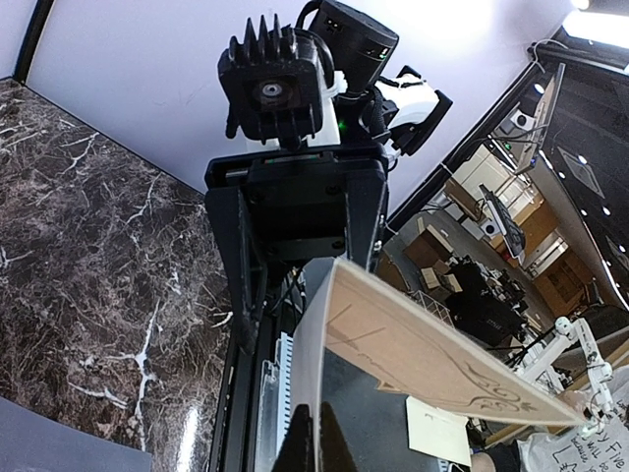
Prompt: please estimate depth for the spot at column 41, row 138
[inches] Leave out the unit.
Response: 19

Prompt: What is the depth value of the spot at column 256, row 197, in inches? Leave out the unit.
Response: 7

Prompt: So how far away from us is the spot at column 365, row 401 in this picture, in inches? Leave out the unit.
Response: 22

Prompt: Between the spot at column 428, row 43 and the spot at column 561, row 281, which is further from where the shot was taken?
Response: spot at column 561, row 281

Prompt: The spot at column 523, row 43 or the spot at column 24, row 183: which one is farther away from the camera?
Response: spot at column 523, row 43

